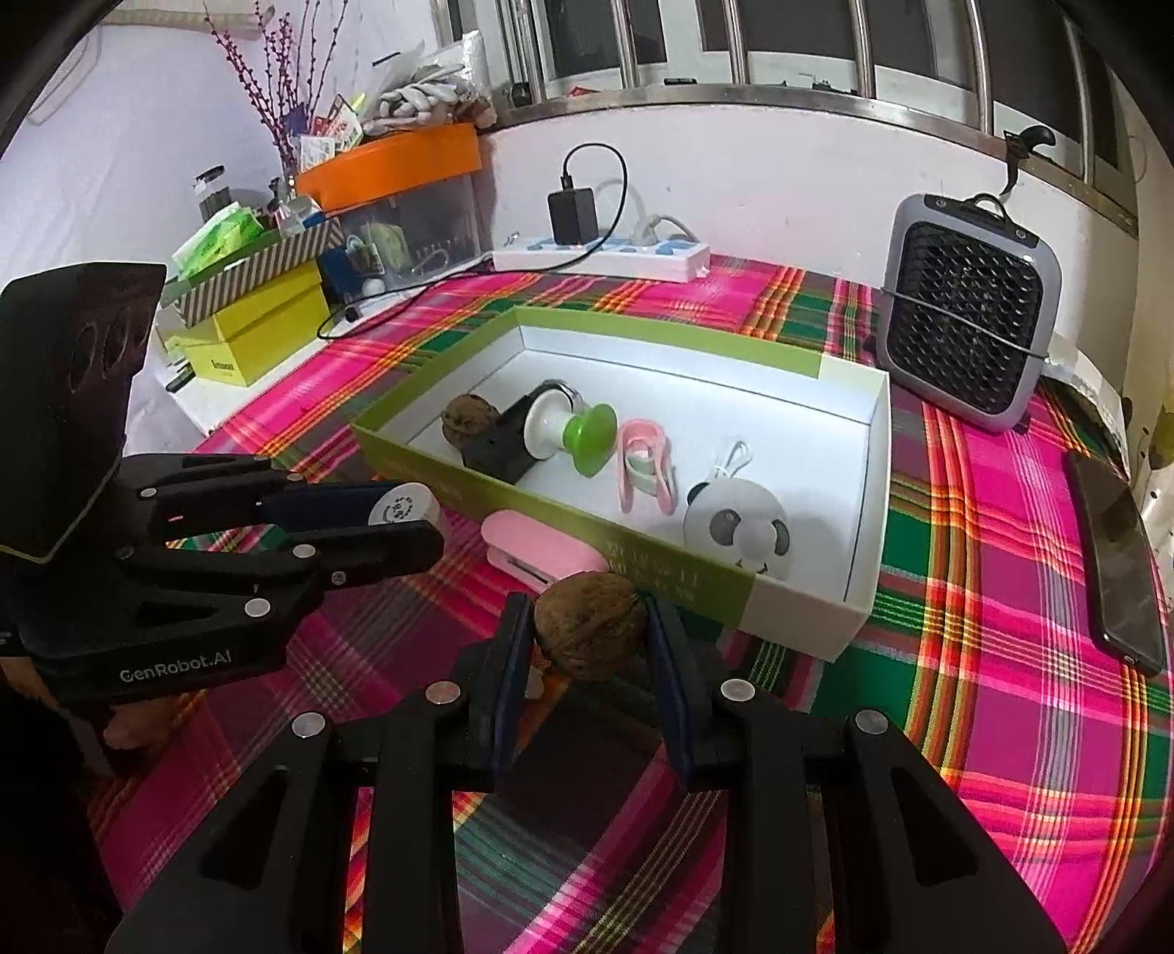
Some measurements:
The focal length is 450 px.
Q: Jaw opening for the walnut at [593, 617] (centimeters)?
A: Roughly 2.7 centimeters.
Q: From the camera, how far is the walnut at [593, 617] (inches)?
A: 4.2 inches from the camera.
